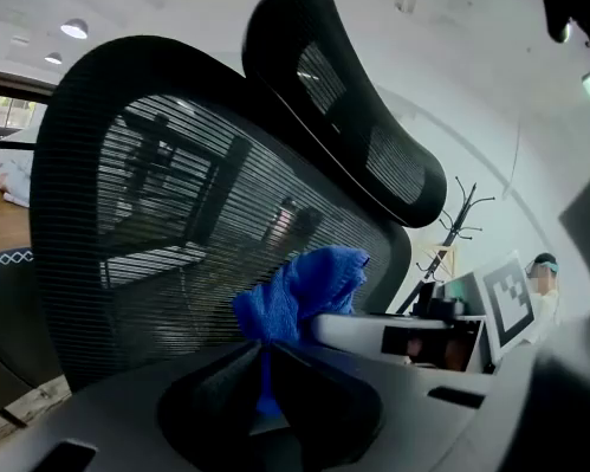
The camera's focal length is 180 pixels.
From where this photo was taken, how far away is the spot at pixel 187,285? The camera is 122 millimetres from the spot at pixel 187,285.
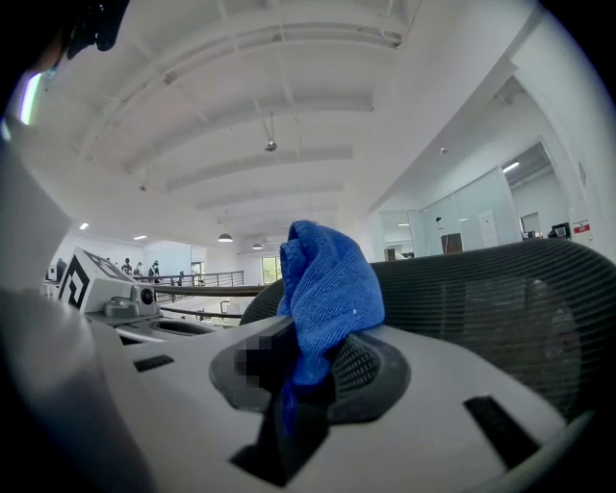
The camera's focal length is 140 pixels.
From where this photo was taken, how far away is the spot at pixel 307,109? The camera is 1916 millimetres from the spot at pixel 307,109.
